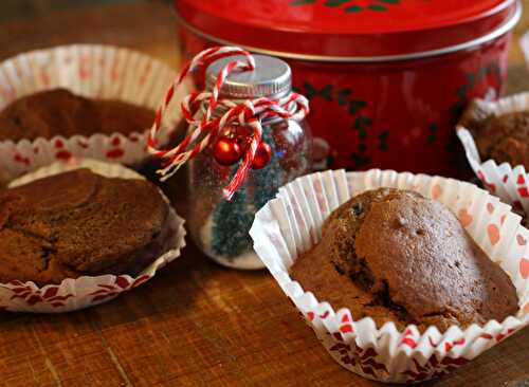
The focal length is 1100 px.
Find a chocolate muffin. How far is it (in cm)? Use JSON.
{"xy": [405, 264], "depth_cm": 35.8}
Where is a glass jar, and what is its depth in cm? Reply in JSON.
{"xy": [259, 184], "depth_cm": 40.3}
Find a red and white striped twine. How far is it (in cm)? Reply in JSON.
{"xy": [227, 116], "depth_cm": 38.5}
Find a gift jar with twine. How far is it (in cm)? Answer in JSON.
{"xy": [236, 147], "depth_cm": 38.8}
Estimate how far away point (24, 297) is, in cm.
38.0
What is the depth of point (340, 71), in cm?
42.8
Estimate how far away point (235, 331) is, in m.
0.389
